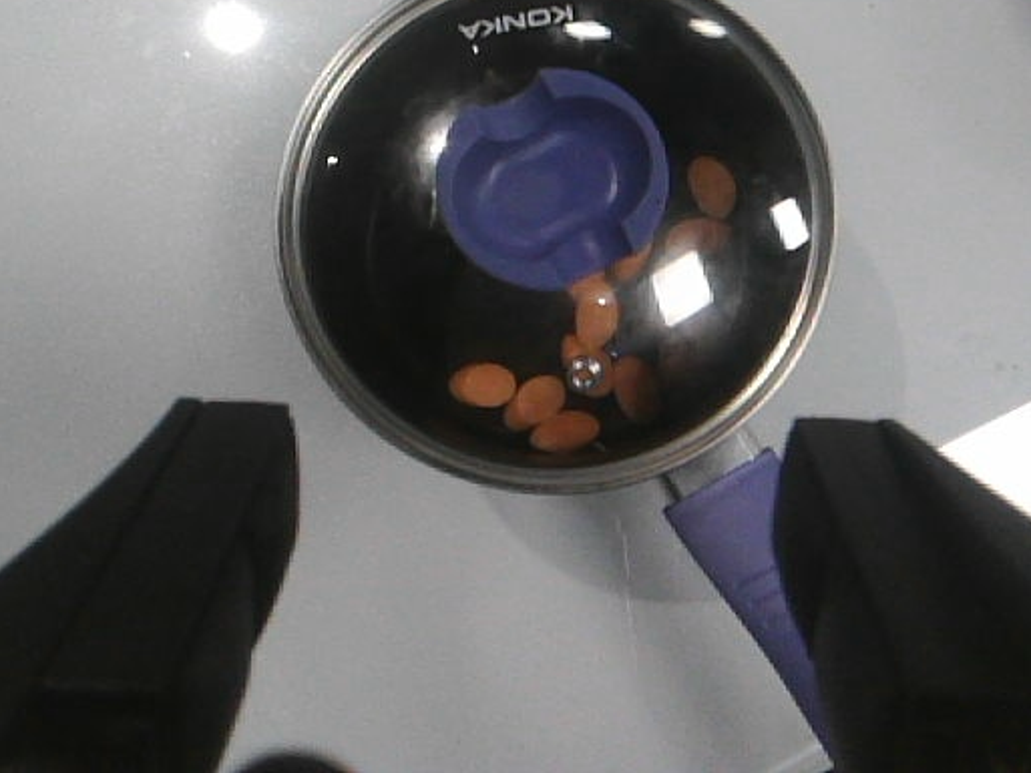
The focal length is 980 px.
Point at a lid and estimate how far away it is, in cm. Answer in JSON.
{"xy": [555, 221], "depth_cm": 25.8}
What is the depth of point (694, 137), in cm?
30.5
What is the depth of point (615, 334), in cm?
29.2
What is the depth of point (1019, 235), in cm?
38.6
